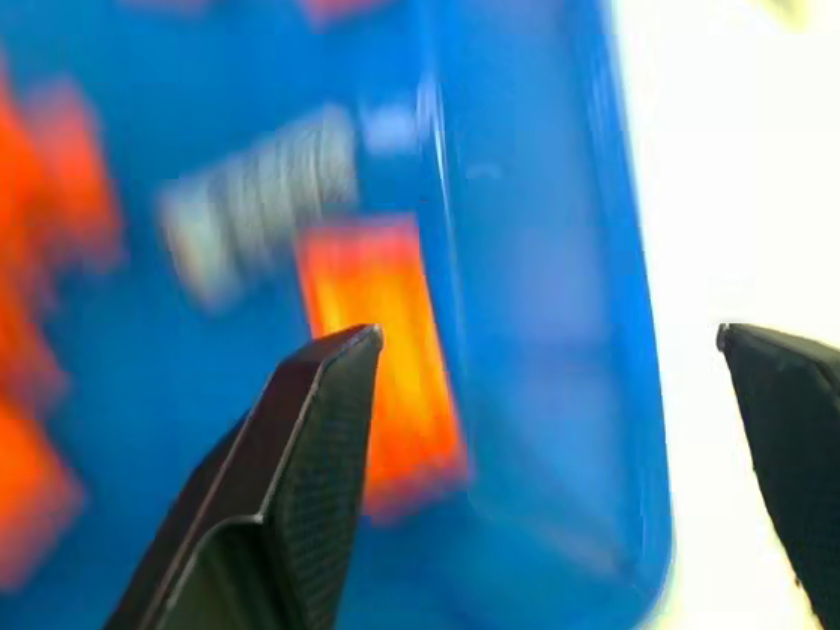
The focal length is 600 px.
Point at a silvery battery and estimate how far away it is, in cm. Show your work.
Pixel: (232, 217)
Edge pixels: (242, 153), (290, 249)
Span in the image = sqrt((290 - 242)^2 + (249 - 153)^2) = 107 px
Actual span ≈ 2.5 cm
Distance = focal length * actual span / span in the image = 600 * 2.5 / 107 = 14.0 cm
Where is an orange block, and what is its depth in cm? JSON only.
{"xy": [362, 272], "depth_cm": 15.3}
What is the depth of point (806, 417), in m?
0.074
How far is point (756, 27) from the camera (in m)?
0.315
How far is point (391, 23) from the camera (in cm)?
17.1
